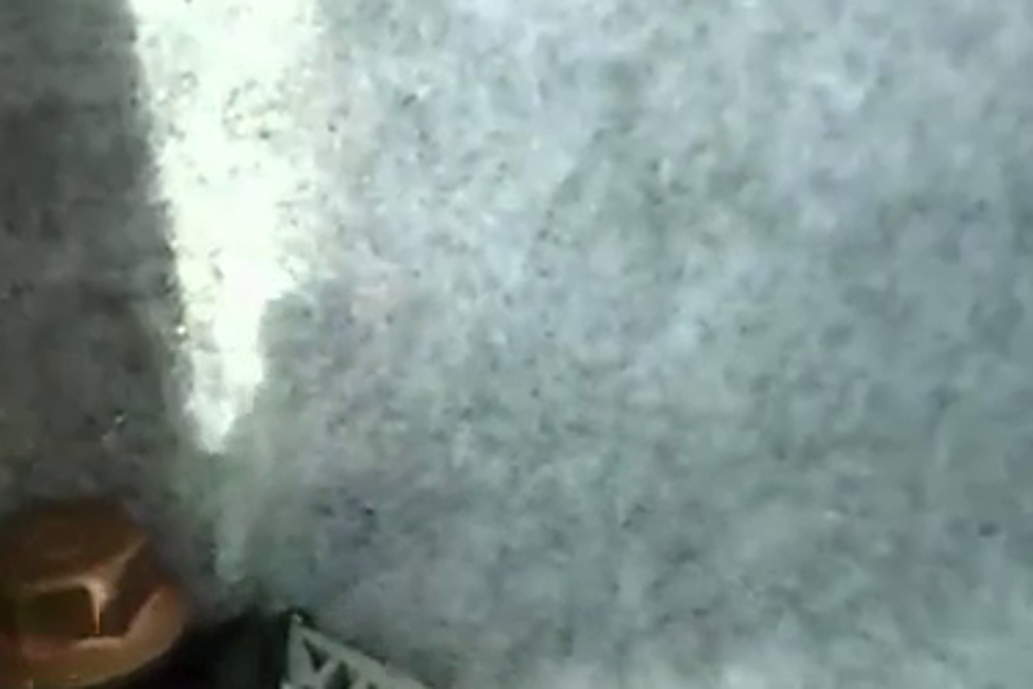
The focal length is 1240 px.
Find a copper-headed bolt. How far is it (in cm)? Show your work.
Position in the image: (72, 599)
Edge pixels: (59, 506), (85, 688)
Size in pixels = √((85 - 59)² + (688 - 506)²) = 184 px
Real size ≈ 1.6 cm
Distance = focal length × real size / size in pixels = 1240 × 1.6 / 184 = 10.8 cm
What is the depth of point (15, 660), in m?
0.10
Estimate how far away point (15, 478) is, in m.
0.11
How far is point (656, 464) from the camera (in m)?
0.11
